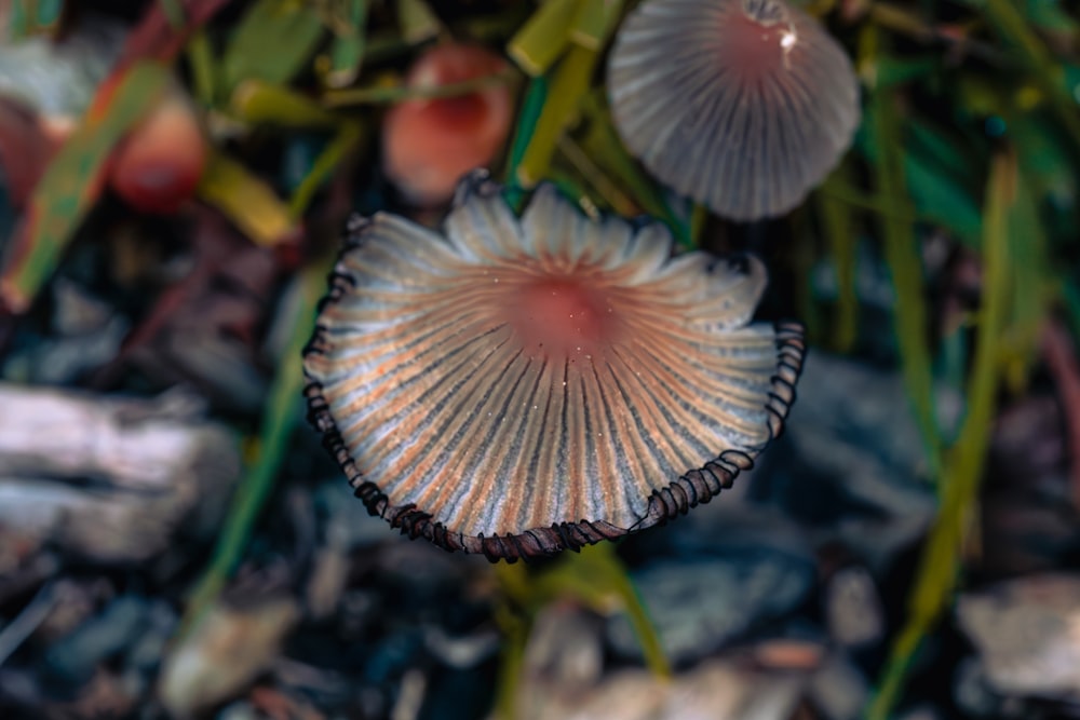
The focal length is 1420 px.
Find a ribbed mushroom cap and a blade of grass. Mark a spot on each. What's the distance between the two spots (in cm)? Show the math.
Ribbed mushroom cap: pixel (542, 375), depth ≈ 6.7 cm
Blade of grass: pixel (905, 272), depth ≈ 8.6 cm
Offset in the image plane ≈ 2.3 cm
Depth offset = 8.6 − 6.7 = 1.9 cm
Distance = √(offset in the image plane² + depth offset²) = √(2.3² + 1.9²) = 3.0 cm
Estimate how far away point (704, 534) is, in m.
0.090
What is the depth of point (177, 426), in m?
0.090
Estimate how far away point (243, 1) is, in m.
0.091
